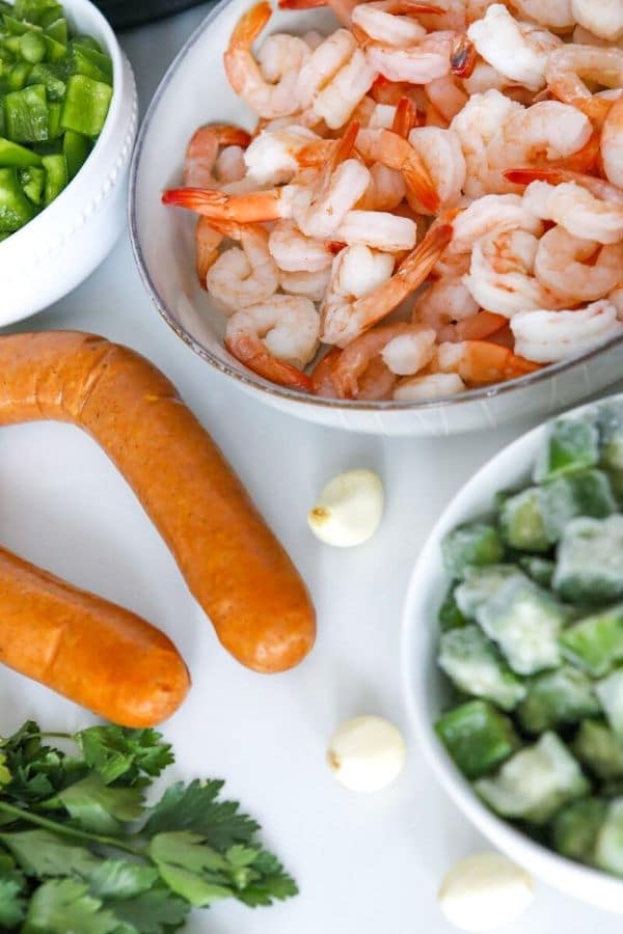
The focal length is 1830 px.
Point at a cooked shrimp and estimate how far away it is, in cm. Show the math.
Position in the image: (380, 297)
Edge pixels: (322, 337), (451, 236)
Size in pixels = √((451 - 322)² + (337 - 236)²) = 164 px
Physical size ≈ 4.8 cm
Distance = focal length × physical size / size in pixels = 1830 × 4.8 / 164 = 53.6 cm
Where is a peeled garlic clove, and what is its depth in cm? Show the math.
Position in the image: (367, 753)
Edge pixels: (329, 767), (402, 739)
Size in pixels = √((402 - 329)² + (767 - 739)²) = 78 px
Physical size ≈ 2.2 cm
Distance = focal length × physical size / size in pixels = 1830 × 2.2 / 78 = 51.6 cm
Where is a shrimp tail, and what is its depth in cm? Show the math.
Position in the image: (267, 363)
Edge pixels: (225, 337), (312, 390)
Size in pixels = √((312 - 225)² + (390 - 337)²) = 102 px
Physical size ≈ 3.0 cm
Distance = focal length × physical size / size in pixels = 1830 × 3.0 / 102 = 53.8 cm
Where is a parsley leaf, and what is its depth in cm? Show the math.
Position in the image: (201, 815)
Edge pixels: (156, 804), (259, 828)
Size in pixels = √((259 - 156)² + (828 - 804)²) = 106 px
Physical size ≈ 2.9 cm
Distance = focal length × physical size / size in pixels = 1830 × 2.9 / 106 = 50.1 cm
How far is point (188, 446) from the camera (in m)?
0.552
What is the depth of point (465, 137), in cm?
54.9
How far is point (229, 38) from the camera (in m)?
0.610
